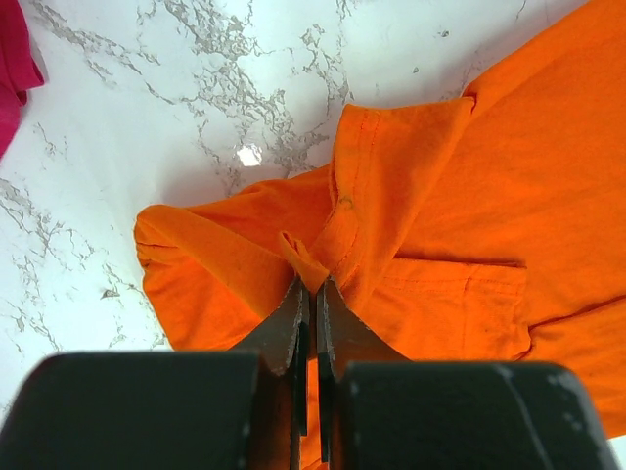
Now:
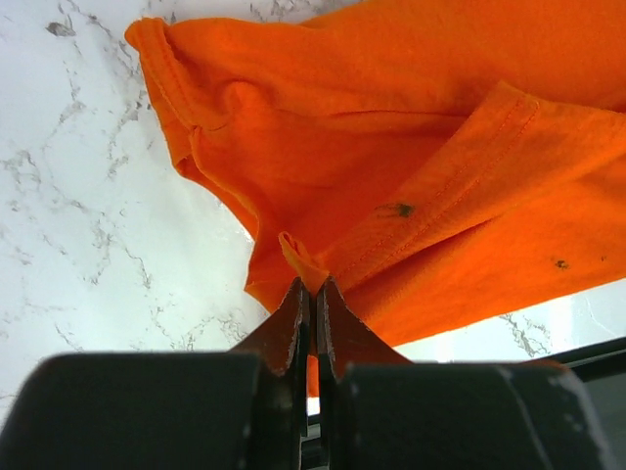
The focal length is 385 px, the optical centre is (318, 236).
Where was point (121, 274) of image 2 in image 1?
hidden
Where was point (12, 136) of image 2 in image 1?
hidden
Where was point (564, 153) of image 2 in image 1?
hidden
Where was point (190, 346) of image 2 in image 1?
out of view
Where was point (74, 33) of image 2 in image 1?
[119, 295]
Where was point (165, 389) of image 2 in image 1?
on the gripper
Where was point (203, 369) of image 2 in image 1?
on the gripper
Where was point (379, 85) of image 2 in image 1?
hidden
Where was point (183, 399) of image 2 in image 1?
on the gripper
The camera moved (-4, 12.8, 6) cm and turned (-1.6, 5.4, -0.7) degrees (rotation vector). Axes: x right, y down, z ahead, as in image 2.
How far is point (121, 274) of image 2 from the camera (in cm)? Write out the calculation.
Same point in image 1: hidden, so can't triangulate
Estimated depth ≈ 23.4 cm
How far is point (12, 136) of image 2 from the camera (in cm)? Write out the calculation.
Same point in image 1: hidden, so can't triangulate
Estimated depth ≈ 19.9 cm
